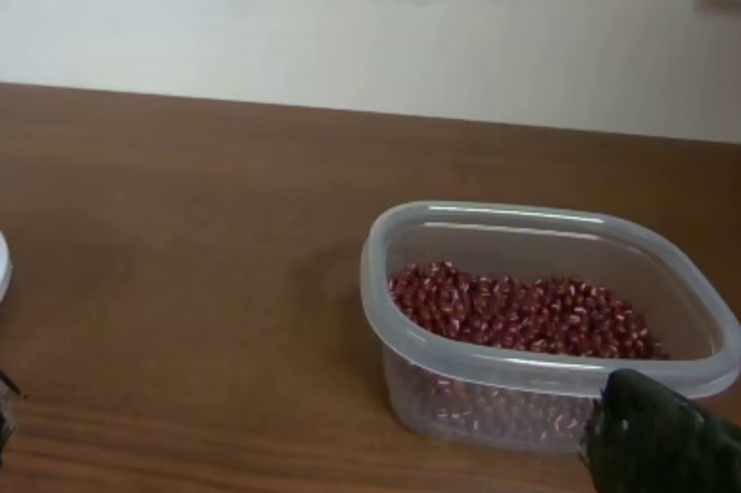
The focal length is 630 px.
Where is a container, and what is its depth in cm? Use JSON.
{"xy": [482, 396], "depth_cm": 26.4}
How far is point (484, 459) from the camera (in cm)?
28.6
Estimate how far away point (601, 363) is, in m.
0.247
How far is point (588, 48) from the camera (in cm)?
58.9
